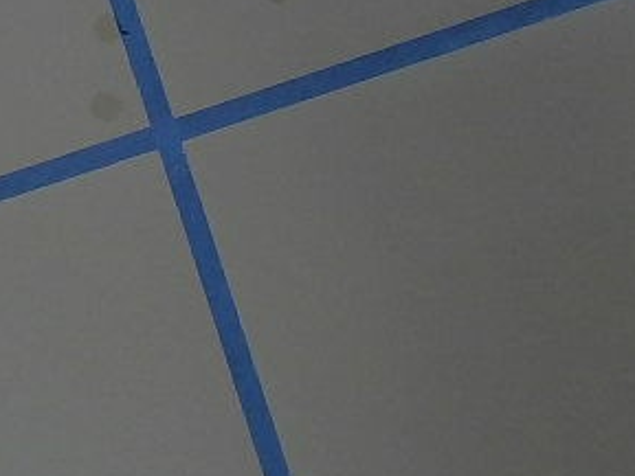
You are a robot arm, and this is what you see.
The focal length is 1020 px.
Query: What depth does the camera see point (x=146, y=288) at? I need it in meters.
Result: 0.410 meters
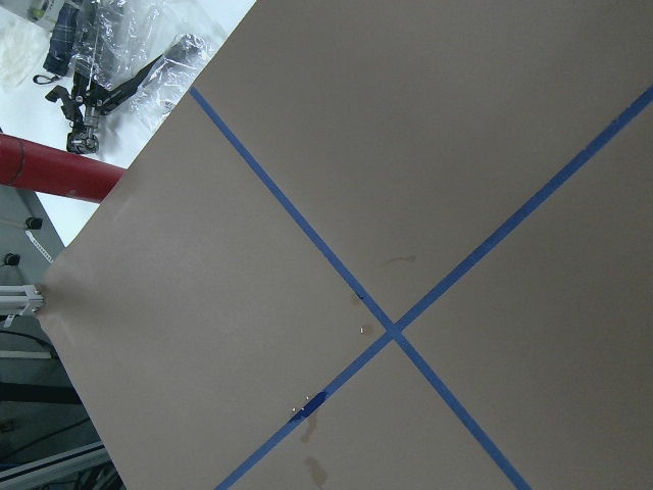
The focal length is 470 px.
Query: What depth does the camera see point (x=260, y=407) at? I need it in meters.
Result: 0.521 meters
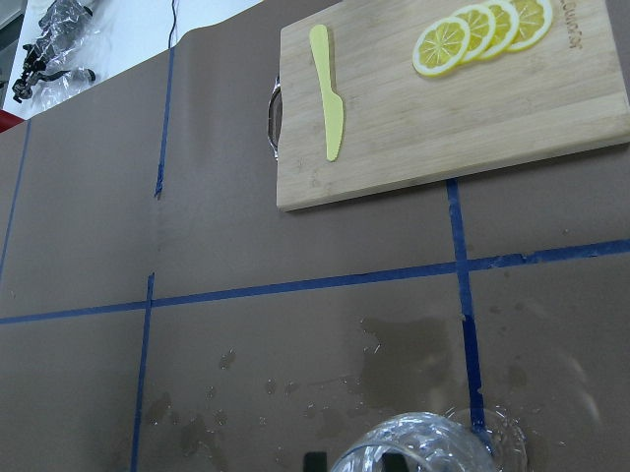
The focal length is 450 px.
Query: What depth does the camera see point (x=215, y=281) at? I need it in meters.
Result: 0.542 meters
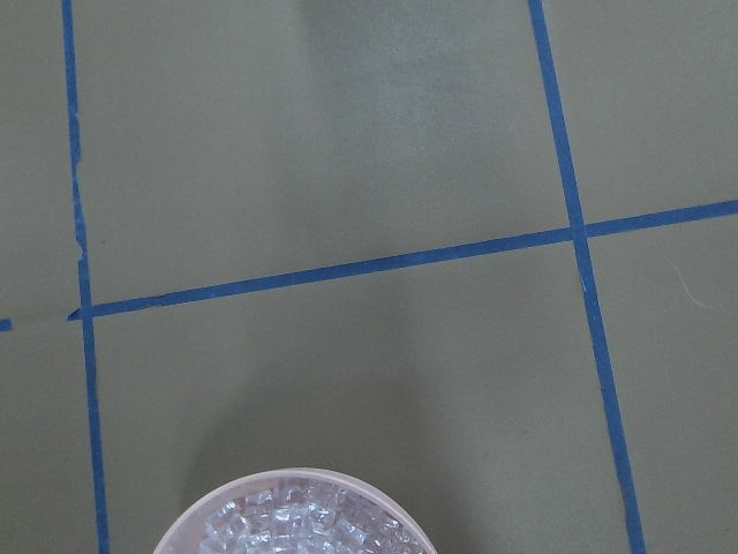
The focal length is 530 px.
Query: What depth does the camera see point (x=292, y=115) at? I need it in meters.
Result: 0.440 meters
